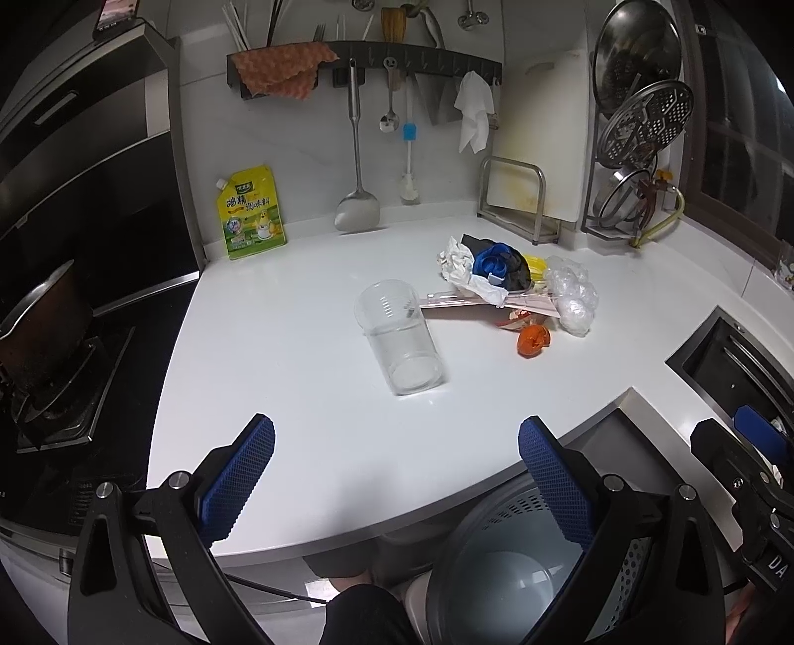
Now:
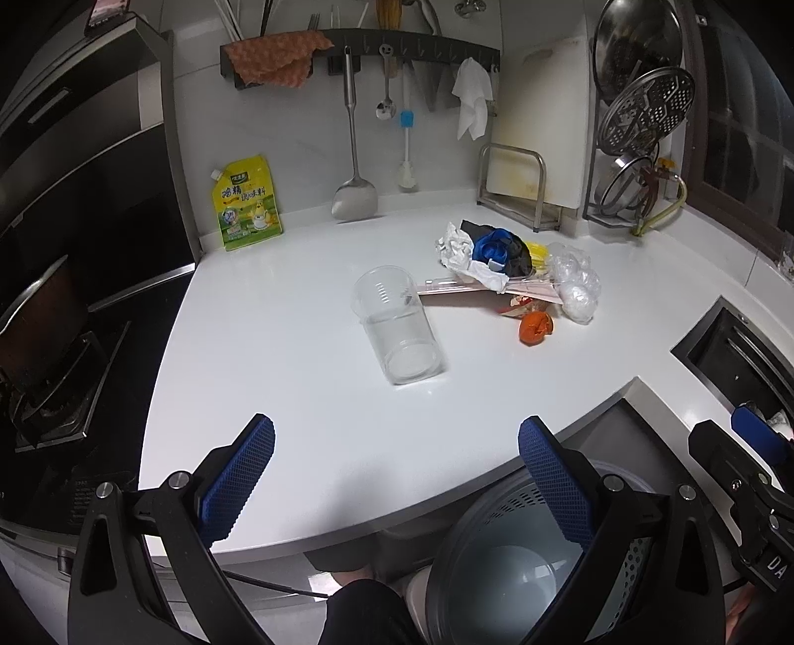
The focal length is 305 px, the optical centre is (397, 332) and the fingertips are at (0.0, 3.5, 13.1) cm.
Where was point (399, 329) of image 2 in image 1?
[402, 341]
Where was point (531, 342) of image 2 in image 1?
[528, 354]
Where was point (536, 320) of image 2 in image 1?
[534, 333]
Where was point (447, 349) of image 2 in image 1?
[448, 361]
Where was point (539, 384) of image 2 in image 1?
[536, 394]
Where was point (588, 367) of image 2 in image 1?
[584, 378]
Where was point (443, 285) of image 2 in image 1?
[445, 298]
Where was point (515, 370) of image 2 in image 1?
[514, 381]
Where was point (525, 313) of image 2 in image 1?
[523, 326]
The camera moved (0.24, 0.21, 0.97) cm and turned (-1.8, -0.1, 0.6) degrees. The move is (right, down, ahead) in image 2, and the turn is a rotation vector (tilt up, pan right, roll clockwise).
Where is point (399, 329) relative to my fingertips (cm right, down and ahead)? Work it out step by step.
In image 1: (402, 341)
Lens distortion: small
Corrected for the turn = (402, 341) rotated by (1.8, 0.1, -0.6) degrees = (403, 331)
Parallax in x = 403 - 399 = 4 px, too small to triangulate
Depth by eye: about 26.8 cm
Right of the camera = (x - centre x) * depth / focal length = (399 - 397) * 26.8 / 305 = 0.2 cm
Down from the camera = (y - centre y) * depth / focal length = (329 - 332) * 26.8 / 305 = -0.3 cm
From the fingertips = (right, down, depth) - fingertips = (0.2, -0.3, 26.8) - (0.0, 3.5, 13.1) = (0.2, -3.8, 13.7) cm
Would closing now pinch that exact spot? no
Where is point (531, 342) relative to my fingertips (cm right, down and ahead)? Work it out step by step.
In image 1: (528, 354)
Lens distortion: small
Corrected for the turn = (528, 354) rotated by (1.8, 0.1, -0.6) degrees = (529, 343)
Parallax in x = 529 - 531 = -2 px, too small to triangulate
Depth by eye: about 28.7 cm
Right of the camera: about 13.5 cm
Down from the camera: about 1.1 cm
From the fingertips = (right, down, depth) - fingertips = (13.5, 1.1, 28.7) - (0.0, 3.5, 13.1) = (13.5, -2.4, 15.6) cm
Would closing now pinch that exact spot? no
